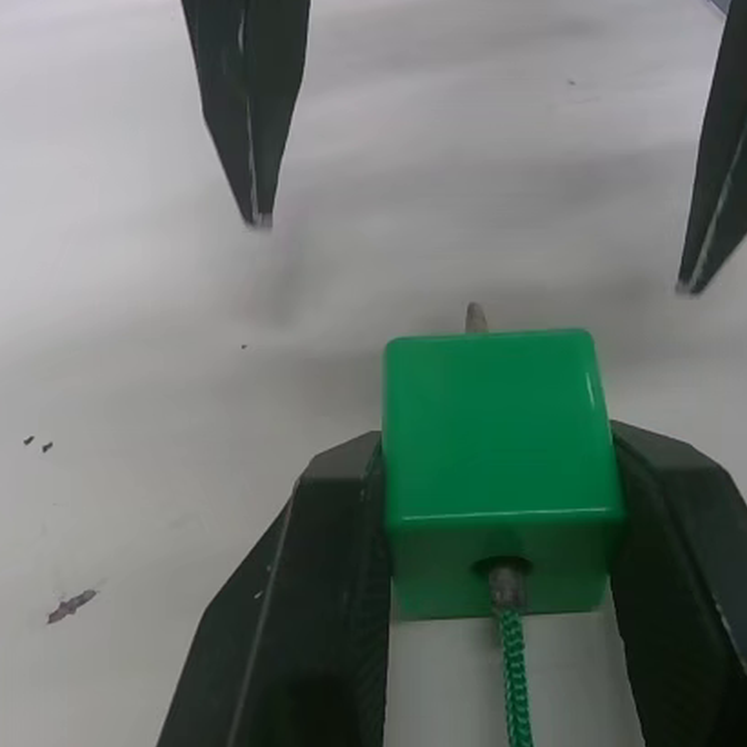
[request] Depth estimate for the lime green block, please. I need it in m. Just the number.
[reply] 0.086
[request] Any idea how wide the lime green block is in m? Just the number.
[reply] 0.026
